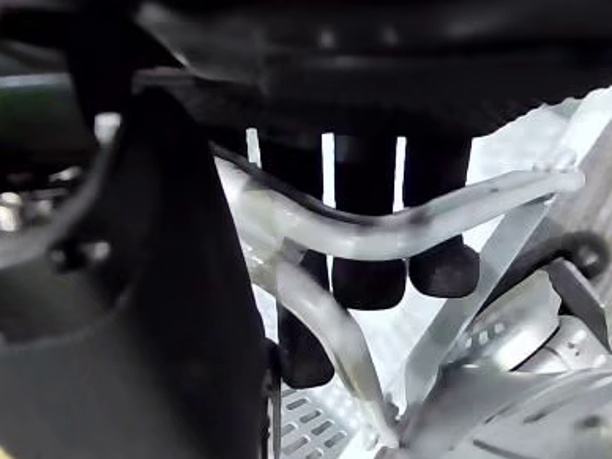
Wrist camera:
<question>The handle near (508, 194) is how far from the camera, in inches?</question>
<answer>Approx. 4.0 inches.</answer>
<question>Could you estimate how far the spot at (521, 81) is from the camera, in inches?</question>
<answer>Approx. 2.3 inches.</answer>
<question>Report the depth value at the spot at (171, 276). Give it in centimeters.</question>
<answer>Approx. 6.0 centimeters.</answer>
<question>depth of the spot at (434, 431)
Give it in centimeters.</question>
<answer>Approx. 19.5 centimeters.</answer>
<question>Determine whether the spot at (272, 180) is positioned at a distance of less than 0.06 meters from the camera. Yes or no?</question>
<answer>No.</answer>
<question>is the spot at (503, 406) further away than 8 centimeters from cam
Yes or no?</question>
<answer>Yes.</answer>
